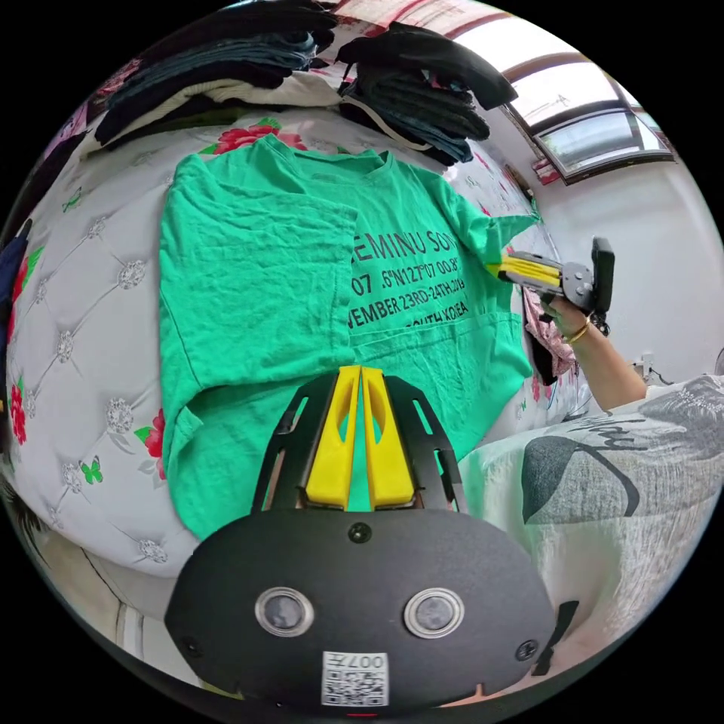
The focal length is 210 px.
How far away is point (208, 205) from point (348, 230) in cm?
16.9

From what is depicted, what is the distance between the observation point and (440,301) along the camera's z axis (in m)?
0.305

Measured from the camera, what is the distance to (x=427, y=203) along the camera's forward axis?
325mm

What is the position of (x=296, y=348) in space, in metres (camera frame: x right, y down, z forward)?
(-0.063, -0.020, 0.190)

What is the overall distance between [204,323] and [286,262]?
10.2 centimetres

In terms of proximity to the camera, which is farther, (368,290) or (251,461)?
(368,290)

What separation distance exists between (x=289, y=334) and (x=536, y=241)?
1526 millimetres

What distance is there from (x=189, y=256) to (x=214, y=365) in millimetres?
113

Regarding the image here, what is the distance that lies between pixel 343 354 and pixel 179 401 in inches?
6.07

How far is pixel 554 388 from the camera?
0.656m

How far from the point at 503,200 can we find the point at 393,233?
965 millimetres

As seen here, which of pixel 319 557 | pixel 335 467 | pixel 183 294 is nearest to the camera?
pixel 319 557

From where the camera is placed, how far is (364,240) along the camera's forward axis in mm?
248

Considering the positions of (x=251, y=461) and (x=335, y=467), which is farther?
(x=251, y=461)

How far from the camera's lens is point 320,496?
0.199 ft

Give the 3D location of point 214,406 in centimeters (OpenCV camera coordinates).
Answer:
(-13.3, 3.3, 15.8)

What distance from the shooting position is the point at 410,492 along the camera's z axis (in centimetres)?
6.2

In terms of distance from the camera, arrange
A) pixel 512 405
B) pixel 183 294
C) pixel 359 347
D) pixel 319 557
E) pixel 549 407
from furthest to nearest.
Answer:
pixel 549 407
pixel 512 405
pixel 359 347
pixel 183 294
pixel 319 557

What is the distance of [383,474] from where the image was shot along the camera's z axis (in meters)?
0.068

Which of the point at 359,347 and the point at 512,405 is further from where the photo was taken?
the point at 512,405

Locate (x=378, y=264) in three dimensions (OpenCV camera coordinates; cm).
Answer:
(1.6, -13.4, 25.3)

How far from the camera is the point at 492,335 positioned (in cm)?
36.5

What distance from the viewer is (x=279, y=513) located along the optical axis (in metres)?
0.049
